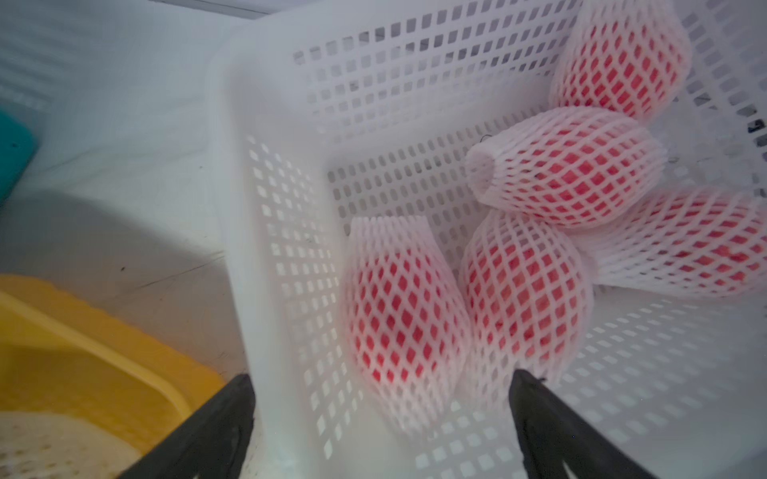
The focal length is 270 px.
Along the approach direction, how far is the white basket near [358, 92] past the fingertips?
Approximately 15.2 cm.

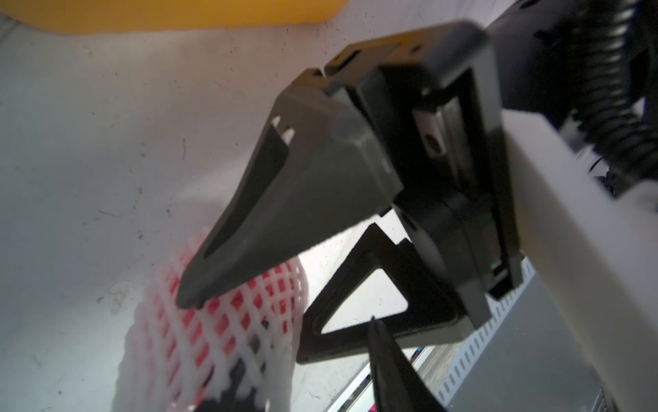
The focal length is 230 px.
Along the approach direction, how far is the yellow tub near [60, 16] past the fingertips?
Approximately 7.2 cm.

